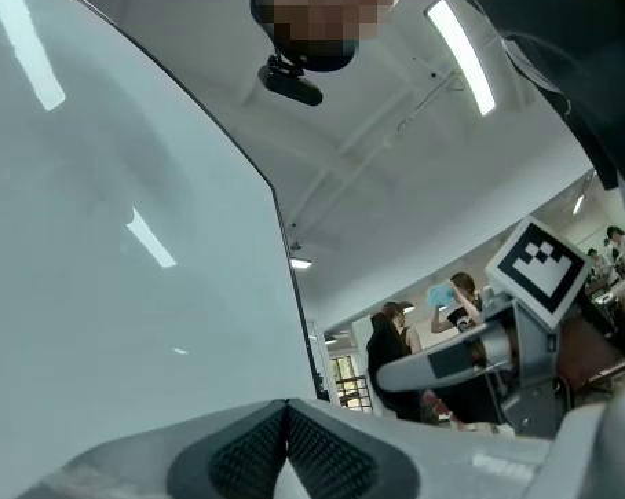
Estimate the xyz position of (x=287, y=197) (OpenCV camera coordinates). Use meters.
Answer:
(-0.408, -0.882, 3.470)

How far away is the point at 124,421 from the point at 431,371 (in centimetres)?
20.8

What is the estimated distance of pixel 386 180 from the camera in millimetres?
3554

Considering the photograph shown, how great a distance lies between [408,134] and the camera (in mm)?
2884

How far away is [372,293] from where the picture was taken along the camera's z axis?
3.875 meters

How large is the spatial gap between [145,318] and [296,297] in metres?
0.333

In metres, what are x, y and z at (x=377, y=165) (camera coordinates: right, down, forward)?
(1.043, -1.339, 3.280)

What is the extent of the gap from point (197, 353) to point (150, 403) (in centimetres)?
5.9

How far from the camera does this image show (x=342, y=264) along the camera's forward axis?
14.399 ft

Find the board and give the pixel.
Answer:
(41, 282)

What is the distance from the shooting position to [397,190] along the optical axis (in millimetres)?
3747

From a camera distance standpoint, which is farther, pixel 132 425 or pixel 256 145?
pixel 256 145

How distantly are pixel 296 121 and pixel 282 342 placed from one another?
2898 mm

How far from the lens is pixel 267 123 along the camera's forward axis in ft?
8.066

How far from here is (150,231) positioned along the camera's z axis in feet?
0.491

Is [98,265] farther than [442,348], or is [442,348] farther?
[442,348]

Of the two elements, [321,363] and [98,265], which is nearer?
[98,265]

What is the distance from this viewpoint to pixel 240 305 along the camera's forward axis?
8.97 inches
